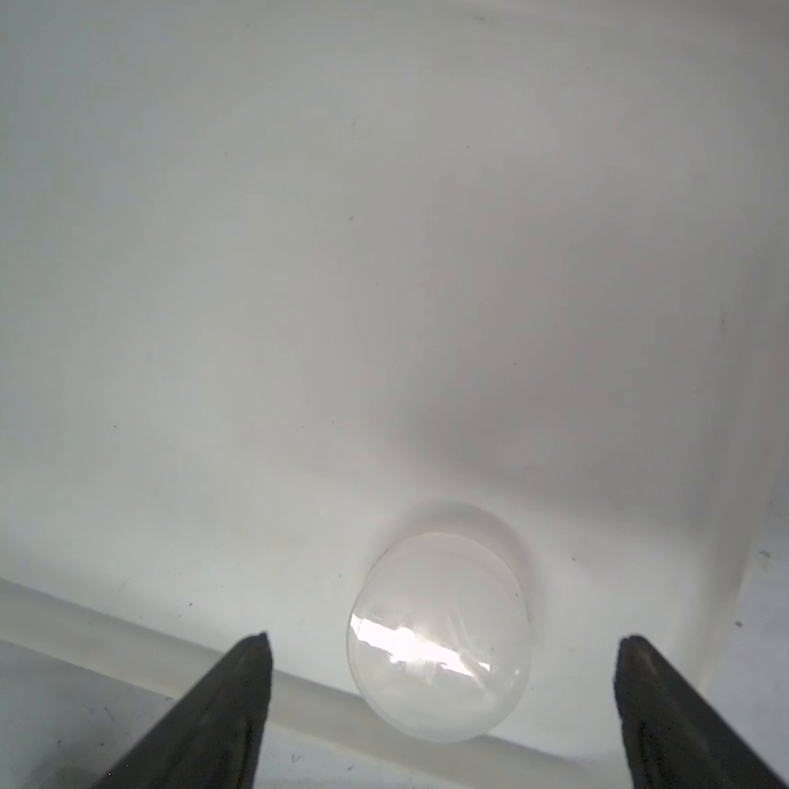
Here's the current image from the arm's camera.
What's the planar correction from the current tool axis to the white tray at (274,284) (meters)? You'd move 0.053 meters left and 0.056 meters up.
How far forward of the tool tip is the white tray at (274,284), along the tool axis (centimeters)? It's 7.8 centimeters.
